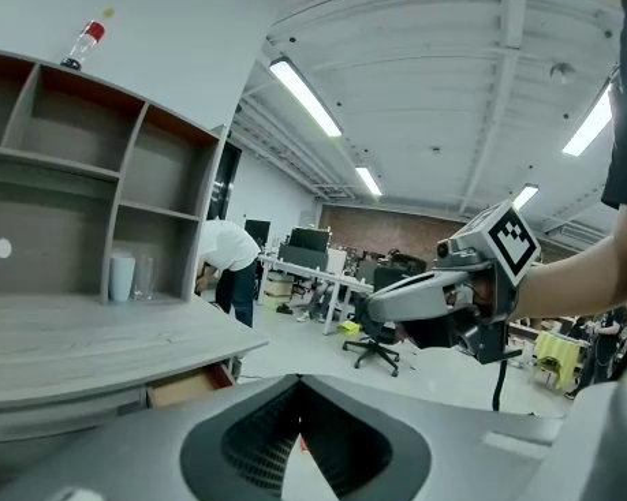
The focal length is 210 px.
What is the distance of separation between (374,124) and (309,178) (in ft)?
7.715

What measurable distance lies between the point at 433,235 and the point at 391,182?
1.477 metres

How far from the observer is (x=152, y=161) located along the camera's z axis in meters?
0.533

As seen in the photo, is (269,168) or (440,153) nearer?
(440,153)

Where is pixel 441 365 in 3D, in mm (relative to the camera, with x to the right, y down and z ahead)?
(1646, 1398, 2144)

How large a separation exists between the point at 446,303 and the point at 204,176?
0.727 m

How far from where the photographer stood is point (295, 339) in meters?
2.153

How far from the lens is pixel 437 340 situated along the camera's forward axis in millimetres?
209

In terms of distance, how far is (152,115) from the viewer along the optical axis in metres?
0.450

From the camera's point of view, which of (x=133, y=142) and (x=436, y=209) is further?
(x=436, y=209)

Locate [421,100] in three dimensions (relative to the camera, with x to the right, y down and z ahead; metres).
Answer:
(1.208, -1.695, 1.944)

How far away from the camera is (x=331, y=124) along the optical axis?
222.6 centimetres

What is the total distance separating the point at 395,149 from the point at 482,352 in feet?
11.733

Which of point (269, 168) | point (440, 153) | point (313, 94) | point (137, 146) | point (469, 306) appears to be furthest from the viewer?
point (269, 168)

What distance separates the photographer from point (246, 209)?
13.183ft

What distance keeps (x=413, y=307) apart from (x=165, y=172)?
77.4cm

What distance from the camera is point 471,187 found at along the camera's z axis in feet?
10.039

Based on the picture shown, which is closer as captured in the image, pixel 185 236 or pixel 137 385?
pixel 137 385

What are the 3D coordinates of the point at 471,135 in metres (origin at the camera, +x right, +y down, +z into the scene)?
(2.008, -1.495, 2.146)

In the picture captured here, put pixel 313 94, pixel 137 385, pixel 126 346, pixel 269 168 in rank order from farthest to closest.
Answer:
pixel 269 168 → pixel 313 94 → pixel 126 346 → pixel 137 385

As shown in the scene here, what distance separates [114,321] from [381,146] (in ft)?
12.052

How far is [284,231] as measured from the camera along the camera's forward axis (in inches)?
194.30

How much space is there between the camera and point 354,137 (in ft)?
10.062
